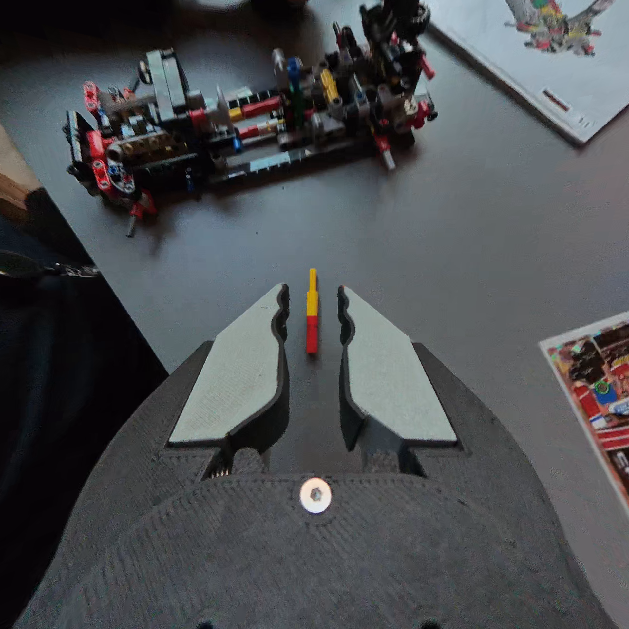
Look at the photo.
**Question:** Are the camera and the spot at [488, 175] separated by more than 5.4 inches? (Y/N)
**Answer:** Y.

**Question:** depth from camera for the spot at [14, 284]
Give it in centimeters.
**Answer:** Maybe 18.1 centimeters.

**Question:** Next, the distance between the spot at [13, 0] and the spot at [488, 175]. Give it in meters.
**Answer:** The distance is about 0.388 meters.

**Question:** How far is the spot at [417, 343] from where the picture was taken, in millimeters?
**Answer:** 94 millimeters, roughly.

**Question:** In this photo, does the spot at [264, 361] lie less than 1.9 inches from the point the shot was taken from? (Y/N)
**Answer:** N.

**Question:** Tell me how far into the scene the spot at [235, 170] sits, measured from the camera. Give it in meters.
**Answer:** I'd say 0.184 meters.

